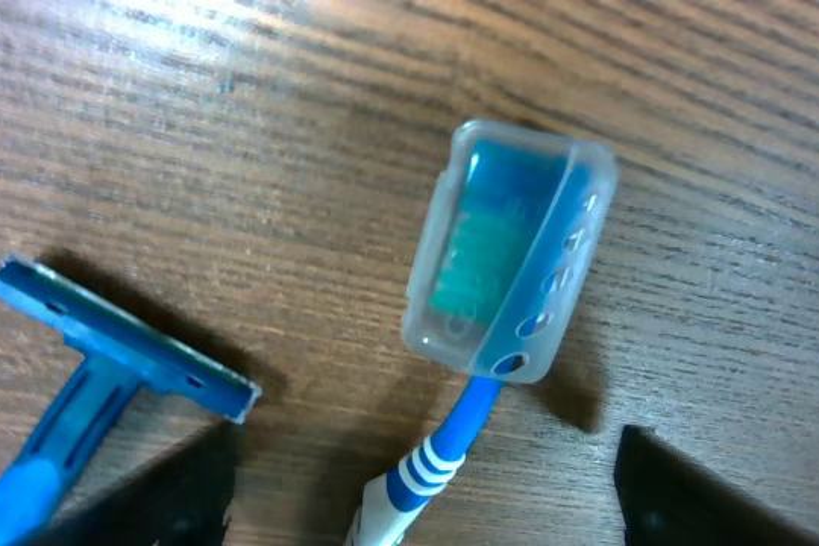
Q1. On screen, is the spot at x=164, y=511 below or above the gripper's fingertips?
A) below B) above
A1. A

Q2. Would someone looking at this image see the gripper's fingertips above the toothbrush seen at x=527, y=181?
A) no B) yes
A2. A

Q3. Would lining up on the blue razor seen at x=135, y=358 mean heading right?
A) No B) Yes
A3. A

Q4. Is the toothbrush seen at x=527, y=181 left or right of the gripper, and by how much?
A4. right: 1.4 centimetres

